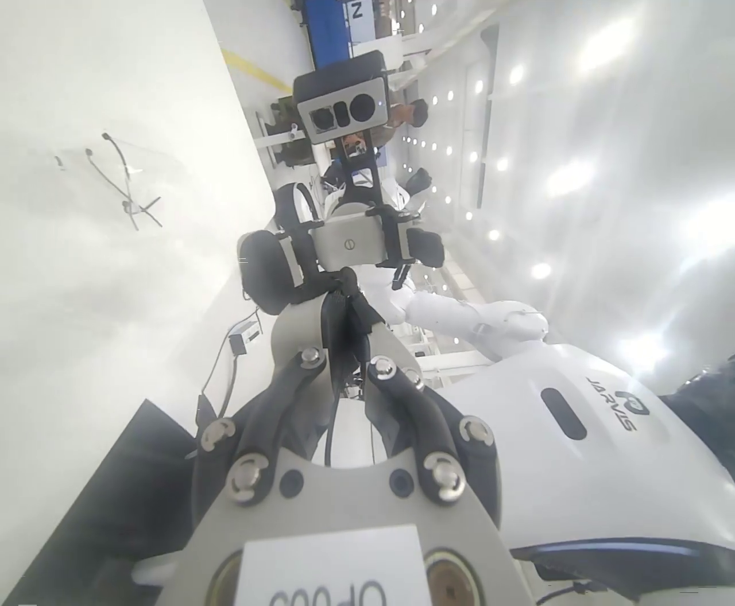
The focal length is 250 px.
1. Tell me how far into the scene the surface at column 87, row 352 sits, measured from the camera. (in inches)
9.0 inches
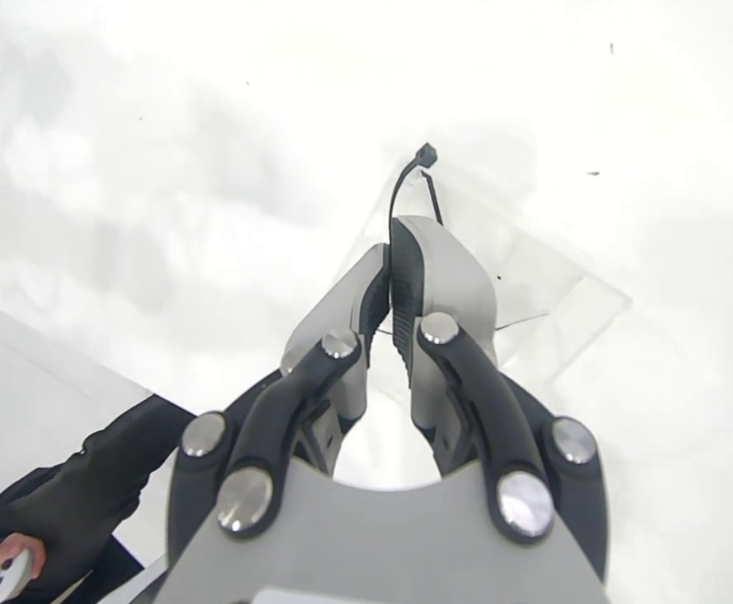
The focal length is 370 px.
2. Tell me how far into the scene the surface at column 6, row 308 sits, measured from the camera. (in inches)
12.9 inches
